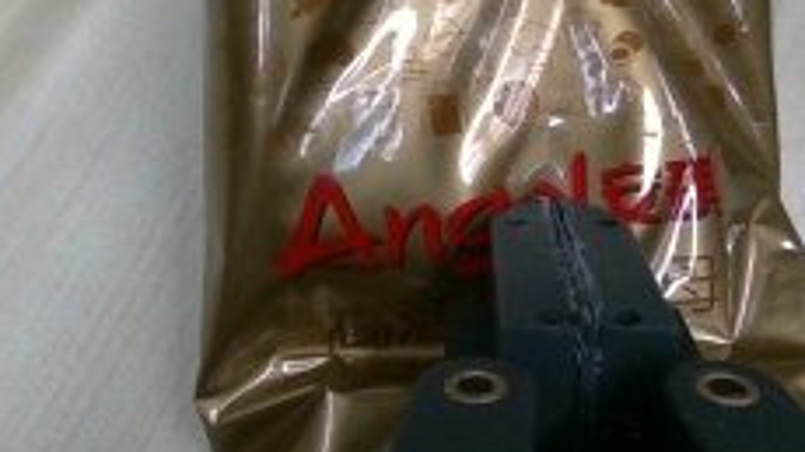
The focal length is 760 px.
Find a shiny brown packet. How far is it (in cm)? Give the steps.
Location: (488, 15)
Endpoints: (209, 147), (776, 150)
Span in the image = sqrt((776 - 209)^2 + (150 - 147)^2) = 567 px
Actual span ≈ 7.5 cm
Distance from the camera = focal length * actual span / span in the image = 760 * 7.5 / 567 = 10.1 cm
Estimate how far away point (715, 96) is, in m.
0.10
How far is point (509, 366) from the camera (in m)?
0.07
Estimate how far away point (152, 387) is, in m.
0.10
